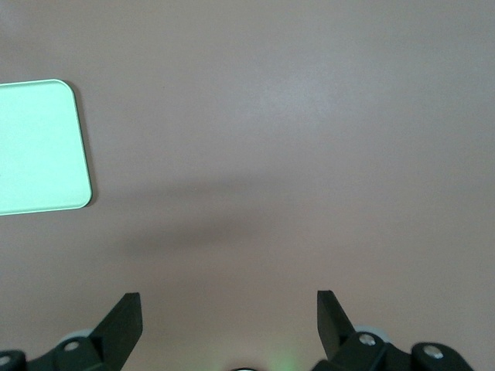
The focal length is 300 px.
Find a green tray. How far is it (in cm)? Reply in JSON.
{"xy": [43, 169], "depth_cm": 62.7}
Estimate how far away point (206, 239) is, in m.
0.65
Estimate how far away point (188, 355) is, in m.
0.70
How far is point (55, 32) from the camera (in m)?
0.58
